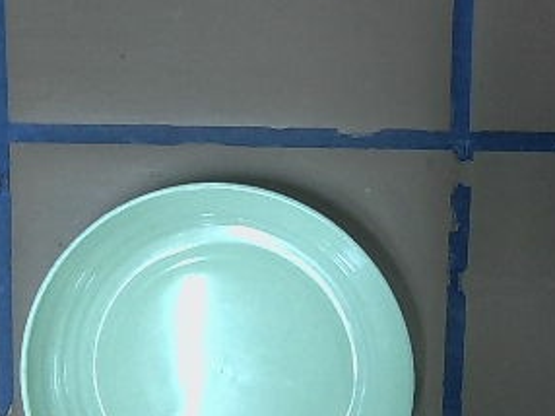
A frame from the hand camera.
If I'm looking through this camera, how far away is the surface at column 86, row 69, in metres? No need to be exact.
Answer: Its depth is about 0.48 metres.
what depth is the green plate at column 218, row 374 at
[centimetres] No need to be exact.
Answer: 48 centimetres.
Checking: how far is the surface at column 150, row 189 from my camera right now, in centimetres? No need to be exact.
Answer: Roughly 48 centimetres from the viewpoint.
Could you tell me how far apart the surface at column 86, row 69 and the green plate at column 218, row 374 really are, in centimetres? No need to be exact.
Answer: Close to 18 centimetres.
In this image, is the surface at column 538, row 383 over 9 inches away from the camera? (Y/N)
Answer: Y
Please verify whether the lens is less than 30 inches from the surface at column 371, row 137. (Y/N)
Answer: Y
